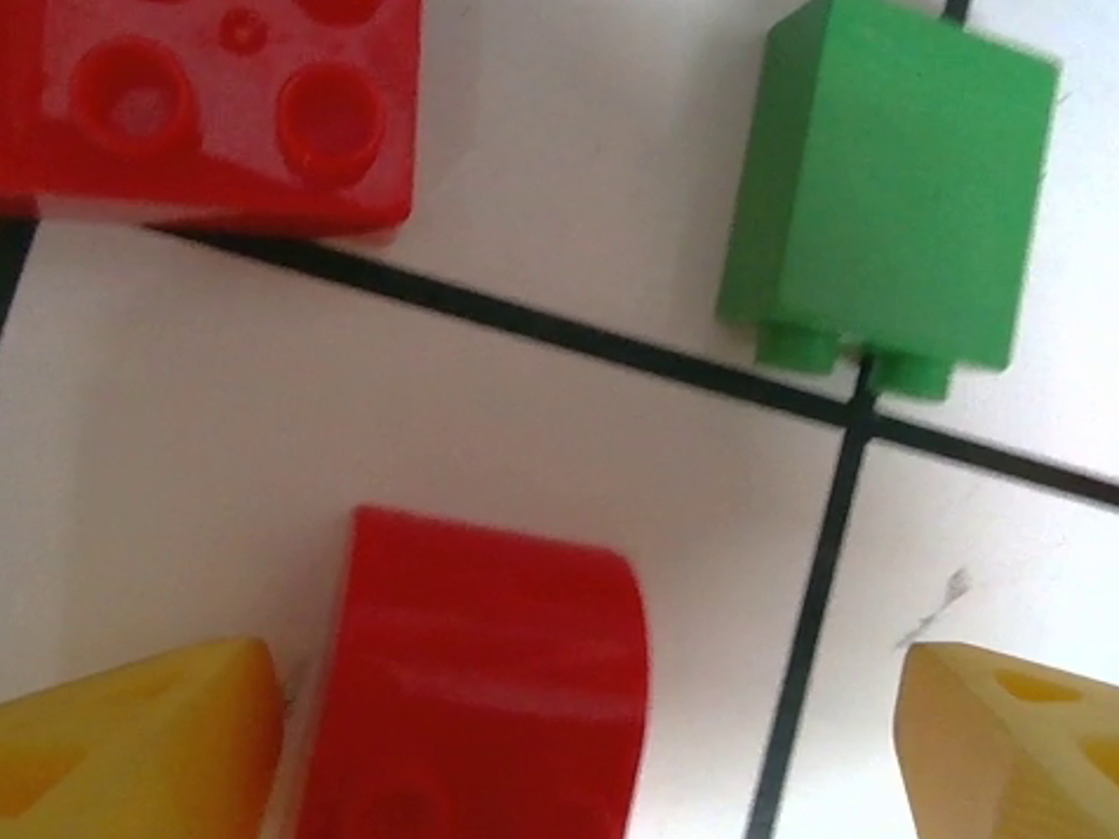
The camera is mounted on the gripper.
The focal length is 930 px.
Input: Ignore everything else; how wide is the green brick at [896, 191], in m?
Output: 0.034 meters
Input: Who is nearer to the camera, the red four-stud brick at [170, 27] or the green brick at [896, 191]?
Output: The red four-stud brick
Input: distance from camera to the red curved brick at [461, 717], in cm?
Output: 7.5 centimeters
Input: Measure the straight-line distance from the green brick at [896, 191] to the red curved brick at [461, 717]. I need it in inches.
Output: 2.8 inches
